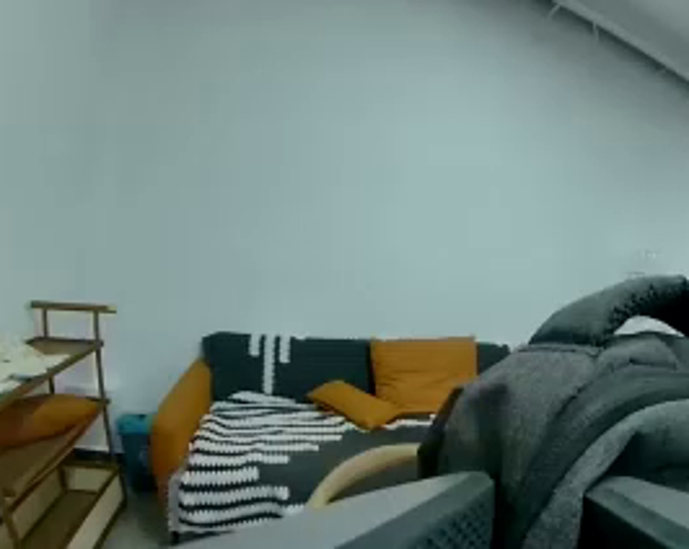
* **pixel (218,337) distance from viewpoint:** 7.4 feet.
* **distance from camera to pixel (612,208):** 8.2 feet.
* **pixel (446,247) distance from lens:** 7.8 feet.
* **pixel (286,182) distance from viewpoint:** 7.5 feet.
